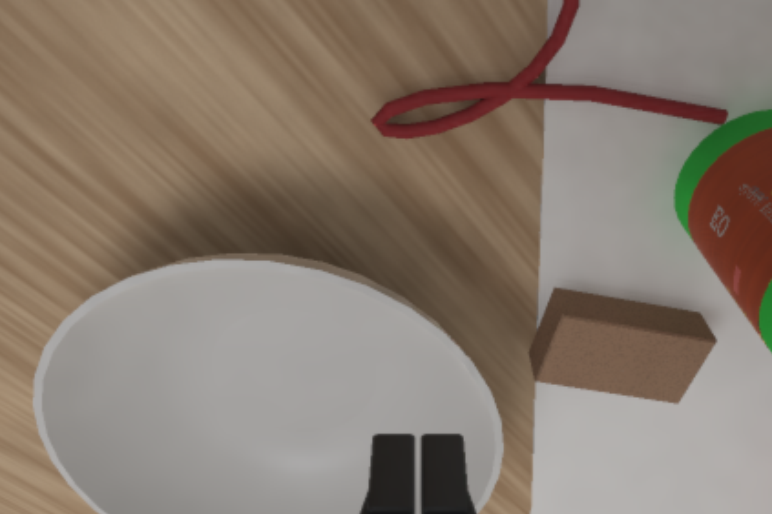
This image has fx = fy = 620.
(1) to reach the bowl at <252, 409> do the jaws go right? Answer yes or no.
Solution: no
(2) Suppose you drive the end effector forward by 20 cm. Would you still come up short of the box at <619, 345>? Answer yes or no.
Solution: no
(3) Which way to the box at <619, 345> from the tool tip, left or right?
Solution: right
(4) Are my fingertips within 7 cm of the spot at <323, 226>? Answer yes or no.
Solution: no
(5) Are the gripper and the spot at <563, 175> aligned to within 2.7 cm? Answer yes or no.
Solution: no
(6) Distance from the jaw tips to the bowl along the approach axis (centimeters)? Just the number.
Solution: 13.1
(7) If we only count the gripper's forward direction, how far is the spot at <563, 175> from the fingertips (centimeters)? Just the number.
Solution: 12.9
